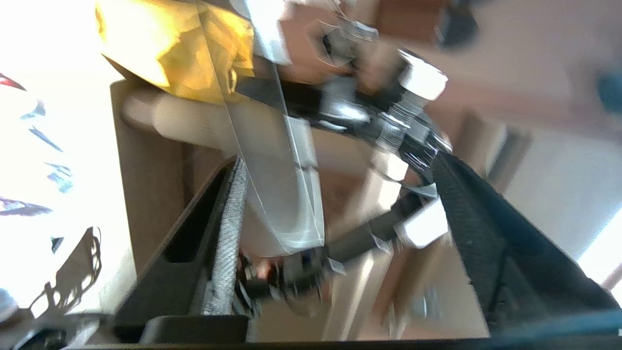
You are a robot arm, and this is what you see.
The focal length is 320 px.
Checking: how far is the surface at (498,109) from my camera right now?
39.6 inches
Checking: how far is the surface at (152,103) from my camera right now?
32.3 inches
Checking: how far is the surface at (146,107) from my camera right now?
32.4 inches
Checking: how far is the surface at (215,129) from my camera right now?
31.7 inches
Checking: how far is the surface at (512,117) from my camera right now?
39.6 inches
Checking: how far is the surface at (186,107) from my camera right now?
31.8 inches
